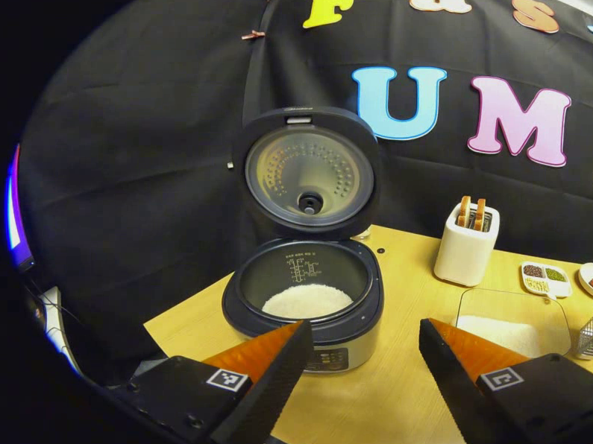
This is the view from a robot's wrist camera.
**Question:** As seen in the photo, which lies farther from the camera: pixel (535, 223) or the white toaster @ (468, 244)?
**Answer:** Probably pixel (535, 223).

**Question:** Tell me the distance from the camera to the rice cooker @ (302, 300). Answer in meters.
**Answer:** Its depth is about 0.433 metres.

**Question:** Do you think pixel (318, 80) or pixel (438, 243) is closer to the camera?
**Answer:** pixel (438, 243)

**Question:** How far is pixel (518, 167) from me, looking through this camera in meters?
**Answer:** Estimated at 0.466 metres.

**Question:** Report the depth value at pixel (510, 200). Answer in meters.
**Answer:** Roughly 0.511 metres.

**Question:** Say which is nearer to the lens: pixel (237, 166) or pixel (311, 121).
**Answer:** Pixel (311, 121) is closest.

